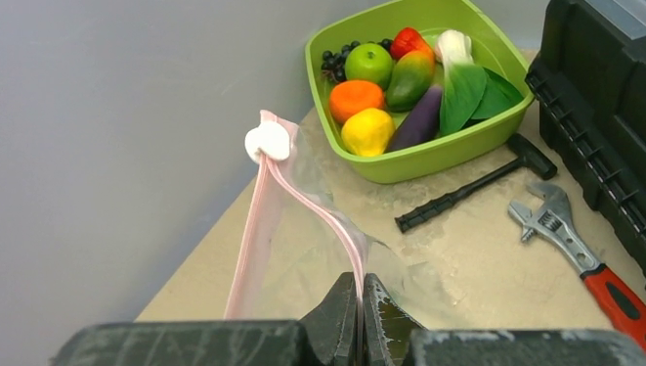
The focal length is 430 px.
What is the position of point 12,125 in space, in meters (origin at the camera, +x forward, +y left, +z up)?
(0.443, 0.303, 0.056)

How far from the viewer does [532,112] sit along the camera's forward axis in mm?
566

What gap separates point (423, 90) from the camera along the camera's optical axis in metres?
0.63

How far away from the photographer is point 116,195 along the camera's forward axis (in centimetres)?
54.4

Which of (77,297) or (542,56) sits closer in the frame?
(542,56)

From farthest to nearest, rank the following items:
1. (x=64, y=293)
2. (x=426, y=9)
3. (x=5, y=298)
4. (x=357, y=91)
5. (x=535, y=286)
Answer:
(x=426, y=9)
(x=357, y=91)
(x=64, y=293)
(x=5, y=298)
(x=535, y=286)

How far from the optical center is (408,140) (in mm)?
549

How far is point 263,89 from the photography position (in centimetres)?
67.6

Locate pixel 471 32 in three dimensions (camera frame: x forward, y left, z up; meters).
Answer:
(0.658, -0.240, 0.242)

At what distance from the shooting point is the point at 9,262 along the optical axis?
475mm

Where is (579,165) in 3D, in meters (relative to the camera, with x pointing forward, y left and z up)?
(0.446, -0.287, 0.019)

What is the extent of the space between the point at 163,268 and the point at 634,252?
0.58m

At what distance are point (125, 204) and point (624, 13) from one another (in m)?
0.58

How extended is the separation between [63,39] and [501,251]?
516mm

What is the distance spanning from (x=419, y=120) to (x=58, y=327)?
0.51m

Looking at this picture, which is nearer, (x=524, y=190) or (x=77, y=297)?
(x=524, y=190)

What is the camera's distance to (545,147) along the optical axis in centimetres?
52.3

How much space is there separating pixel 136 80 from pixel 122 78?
0.055ft

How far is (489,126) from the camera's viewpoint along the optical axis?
479 millimetres

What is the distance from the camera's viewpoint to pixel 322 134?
0.68 metres

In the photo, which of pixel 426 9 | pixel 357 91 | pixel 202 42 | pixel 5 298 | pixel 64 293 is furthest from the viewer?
pixel 426 9

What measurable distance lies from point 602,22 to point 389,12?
432 mm

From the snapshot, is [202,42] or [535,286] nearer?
[535,286]
